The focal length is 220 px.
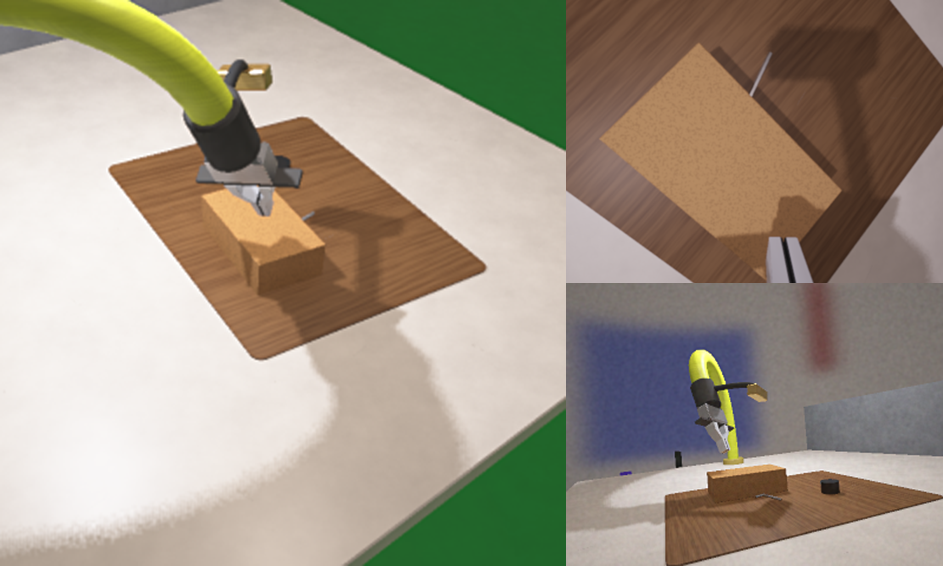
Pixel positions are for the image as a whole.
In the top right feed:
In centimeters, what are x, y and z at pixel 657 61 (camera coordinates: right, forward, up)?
(-8.4, 18.3, 6.8)

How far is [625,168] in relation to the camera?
0.590ft

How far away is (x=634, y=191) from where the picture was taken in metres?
0.183

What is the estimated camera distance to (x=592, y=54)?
168mm

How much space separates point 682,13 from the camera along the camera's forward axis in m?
0.186

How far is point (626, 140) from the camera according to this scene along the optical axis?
0.448ft

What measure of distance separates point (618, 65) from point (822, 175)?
186 mm

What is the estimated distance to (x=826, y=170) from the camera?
9.33 inches

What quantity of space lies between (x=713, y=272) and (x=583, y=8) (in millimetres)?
251

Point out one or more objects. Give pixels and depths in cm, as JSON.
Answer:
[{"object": "hex key", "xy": [760, 74], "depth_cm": 20.6}, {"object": "box", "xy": [722, 159], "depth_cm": 15.6}]

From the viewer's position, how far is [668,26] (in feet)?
0.603

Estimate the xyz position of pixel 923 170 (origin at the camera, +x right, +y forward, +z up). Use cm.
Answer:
(18.9, 27.7, -3.3)

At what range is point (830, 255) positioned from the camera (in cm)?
24.4
